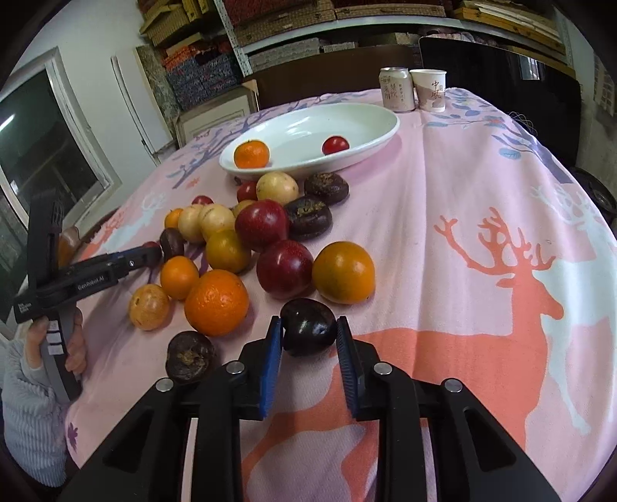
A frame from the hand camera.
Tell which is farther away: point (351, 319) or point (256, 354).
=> point (351, 319)
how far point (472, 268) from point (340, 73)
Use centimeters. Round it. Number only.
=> 120
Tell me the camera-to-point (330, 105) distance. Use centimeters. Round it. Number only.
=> 36
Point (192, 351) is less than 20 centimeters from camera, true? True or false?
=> true
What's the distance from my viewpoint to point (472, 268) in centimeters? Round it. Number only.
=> 13
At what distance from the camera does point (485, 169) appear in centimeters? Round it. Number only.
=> 19
